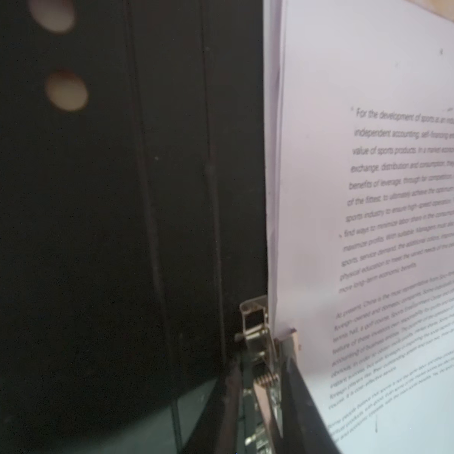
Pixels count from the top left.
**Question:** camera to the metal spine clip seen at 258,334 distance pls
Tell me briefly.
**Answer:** About 4.1 in from the camera.

